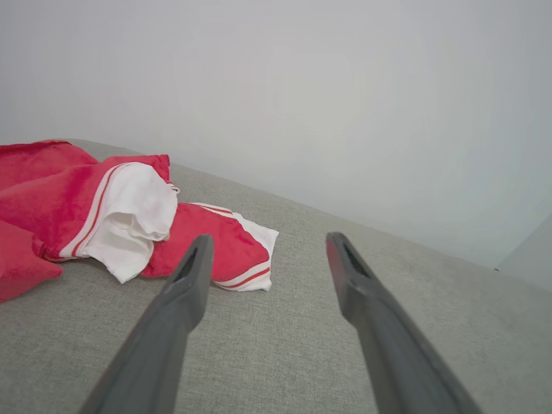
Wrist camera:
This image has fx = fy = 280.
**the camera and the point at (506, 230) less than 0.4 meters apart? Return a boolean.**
false

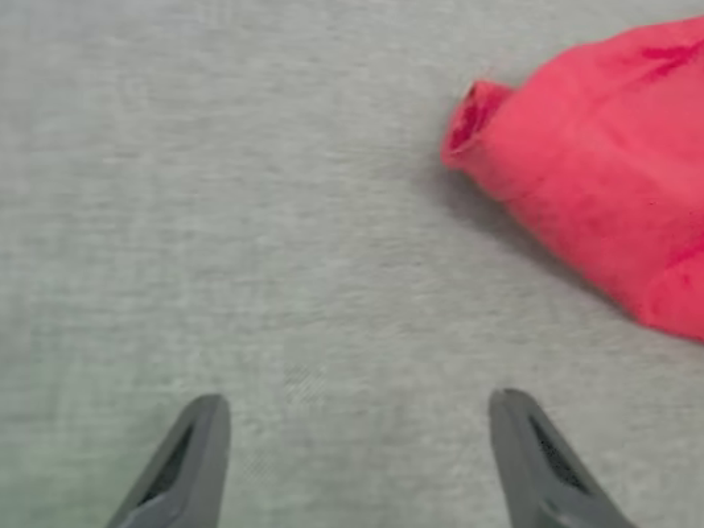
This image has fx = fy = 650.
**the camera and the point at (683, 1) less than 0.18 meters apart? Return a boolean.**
false

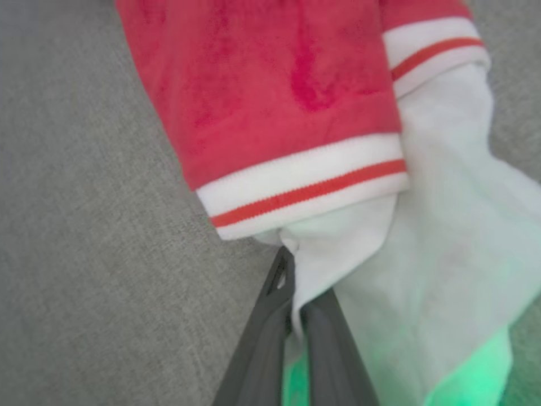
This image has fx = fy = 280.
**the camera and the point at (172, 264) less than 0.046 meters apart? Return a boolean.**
false

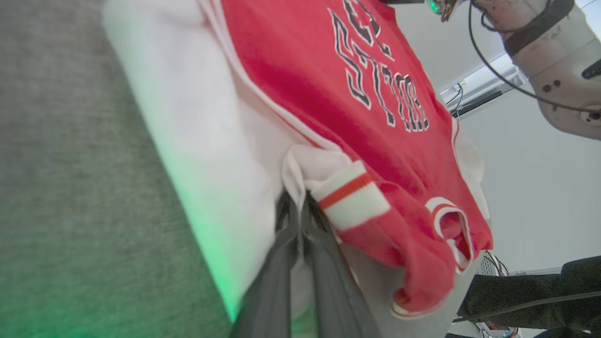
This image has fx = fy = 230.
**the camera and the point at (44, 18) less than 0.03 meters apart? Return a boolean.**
false

